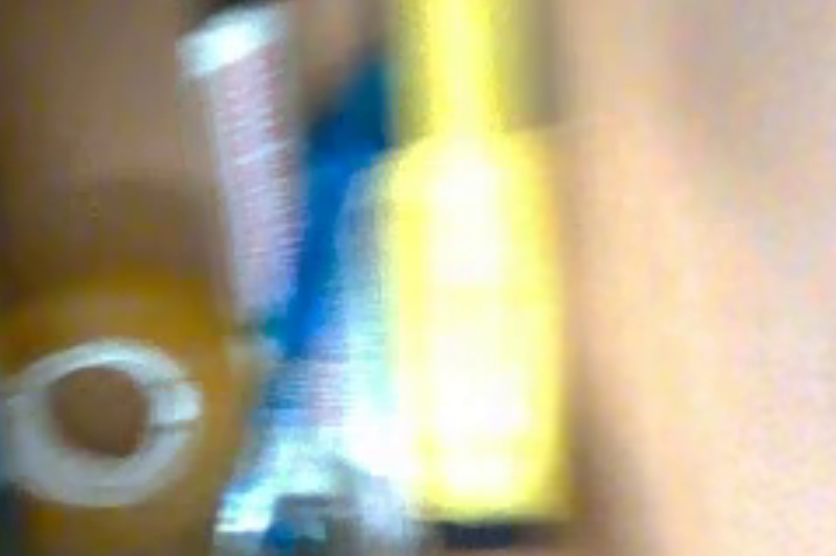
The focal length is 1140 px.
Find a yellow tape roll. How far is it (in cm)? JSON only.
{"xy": [134, 326], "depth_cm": 22.3}
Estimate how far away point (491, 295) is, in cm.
22.5
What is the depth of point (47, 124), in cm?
22.5
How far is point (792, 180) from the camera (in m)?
0.225
